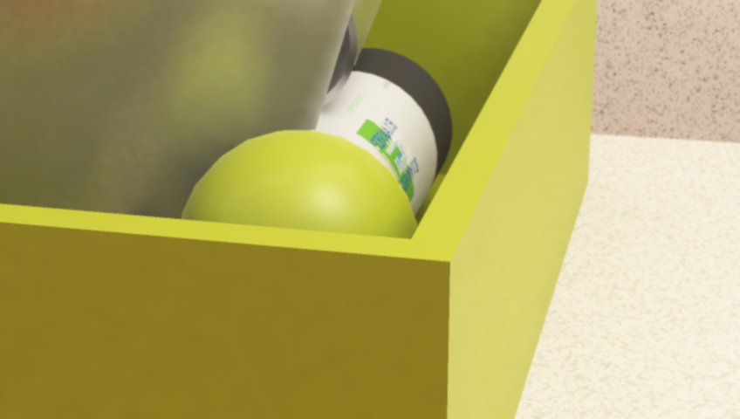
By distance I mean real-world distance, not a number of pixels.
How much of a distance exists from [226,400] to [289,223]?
0.063 metres

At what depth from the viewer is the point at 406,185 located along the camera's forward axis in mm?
699

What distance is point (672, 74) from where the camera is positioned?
1.118m

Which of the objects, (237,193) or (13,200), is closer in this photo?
(237,193)

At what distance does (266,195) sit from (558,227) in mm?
232

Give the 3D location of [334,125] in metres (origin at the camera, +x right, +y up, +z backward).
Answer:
(-0.014, 0.034, -0.685)

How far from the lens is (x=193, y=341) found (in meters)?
0.469

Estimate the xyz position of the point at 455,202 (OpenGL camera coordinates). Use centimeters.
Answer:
(2.4, 0.2, -48.3)

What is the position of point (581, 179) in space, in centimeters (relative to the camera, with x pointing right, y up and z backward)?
(10.1, 1.4, -81.1)

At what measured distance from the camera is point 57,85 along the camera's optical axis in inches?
20.58

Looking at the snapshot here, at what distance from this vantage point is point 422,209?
2.646ft

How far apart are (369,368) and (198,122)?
0.121 metres

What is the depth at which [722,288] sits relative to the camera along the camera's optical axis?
72.7cm

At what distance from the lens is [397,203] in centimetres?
52.9

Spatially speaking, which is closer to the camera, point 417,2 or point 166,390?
point 166,390

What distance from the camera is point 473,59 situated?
82.7cm

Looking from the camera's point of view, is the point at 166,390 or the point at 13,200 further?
the point at 13,200

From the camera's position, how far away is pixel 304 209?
0.510 meters

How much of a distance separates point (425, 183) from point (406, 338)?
0.286 meters

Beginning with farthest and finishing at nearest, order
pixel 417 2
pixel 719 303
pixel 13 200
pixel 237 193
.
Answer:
pixel 417 2
pixel 719 303
pixel 13 200
pixel 237 193

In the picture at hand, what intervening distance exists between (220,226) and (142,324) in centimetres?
3.5

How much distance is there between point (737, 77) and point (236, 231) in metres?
0.711

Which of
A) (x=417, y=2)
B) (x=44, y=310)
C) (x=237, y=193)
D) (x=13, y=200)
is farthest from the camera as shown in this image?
(x=417, y=2)
